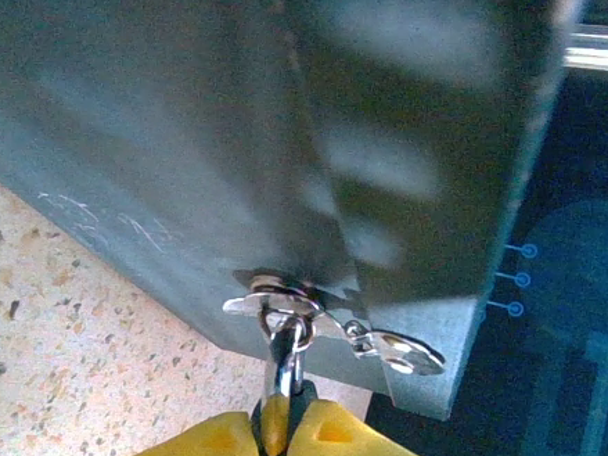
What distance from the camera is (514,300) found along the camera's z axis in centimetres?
67.1

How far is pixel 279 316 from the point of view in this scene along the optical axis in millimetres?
94

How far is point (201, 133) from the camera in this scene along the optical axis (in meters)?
0.056

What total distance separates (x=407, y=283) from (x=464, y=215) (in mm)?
21

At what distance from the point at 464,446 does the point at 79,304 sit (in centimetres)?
62.2

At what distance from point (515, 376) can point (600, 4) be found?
452 millimetres

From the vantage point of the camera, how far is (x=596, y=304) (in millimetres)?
648

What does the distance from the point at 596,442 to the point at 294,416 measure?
651 mm

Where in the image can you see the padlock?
[283,358]

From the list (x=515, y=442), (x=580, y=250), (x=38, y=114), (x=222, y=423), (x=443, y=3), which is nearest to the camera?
(x=443, y=3)

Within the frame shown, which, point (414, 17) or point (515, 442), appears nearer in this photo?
point (414, 17)

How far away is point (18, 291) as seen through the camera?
0.098m

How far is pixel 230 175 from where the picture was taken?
0.061 m

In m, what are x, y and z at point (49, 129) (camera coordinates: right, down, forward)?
(-0.031, -0.012, 0.064)

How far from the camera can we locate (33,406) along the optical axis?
0.355 ft

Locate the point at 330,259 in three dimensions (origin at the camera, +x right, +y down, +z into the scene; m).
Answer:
(0.003, 0.004, 0.074)

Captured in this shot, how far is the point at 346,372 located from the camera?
147 mm

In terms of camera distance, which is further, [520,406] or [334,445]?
[520,406]
